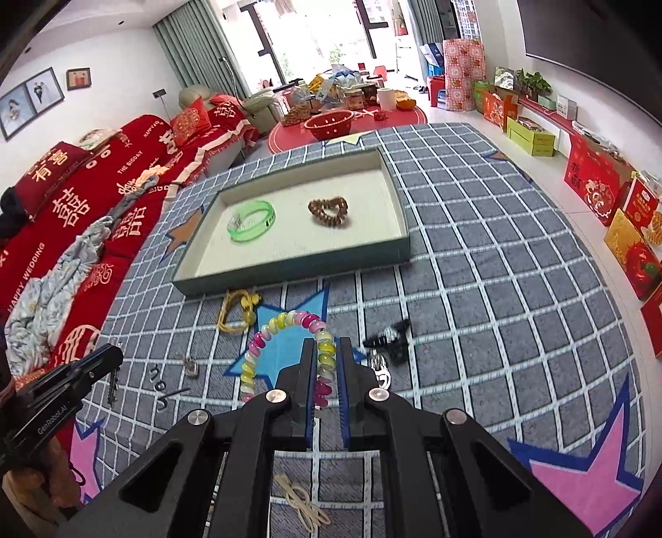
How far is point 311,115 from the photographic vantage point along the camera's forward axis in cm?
108.6

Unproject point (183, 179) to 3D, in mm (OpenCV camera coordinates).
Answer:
(-772, -569, 1163)

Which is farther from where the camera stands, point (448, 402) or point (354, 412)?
point (448, 402)

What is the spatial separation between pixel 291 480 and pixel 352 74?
1.557 m

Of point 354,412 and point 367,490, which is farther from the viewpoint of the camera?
point 367,490

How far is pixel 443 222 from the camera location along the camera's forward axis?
26.3 cm

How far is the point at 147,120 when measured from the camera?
1.518m

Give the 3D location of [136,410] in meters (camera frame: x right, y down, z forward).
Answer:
(-0.230, 0.156, 0.220)

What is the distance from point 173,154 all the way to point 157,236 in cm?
172.2

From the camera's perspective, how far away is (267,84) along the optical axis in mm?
3274

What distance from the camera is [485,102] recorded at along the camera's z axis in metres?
1.463

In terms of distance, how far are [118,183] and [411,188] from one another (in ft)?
6.034

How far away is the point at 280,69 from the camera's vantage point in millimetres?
3256

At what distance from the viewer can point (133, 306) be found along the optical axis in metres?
0.345

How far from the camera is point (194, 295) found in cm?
30.5

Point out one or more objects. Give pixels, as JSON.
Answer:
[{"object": "multicoloured bead bracelet", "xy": [285, 331]}]

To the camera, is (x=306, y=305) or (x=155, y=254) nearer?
(x=306, y=305)

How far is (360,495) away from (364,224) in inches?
10.72
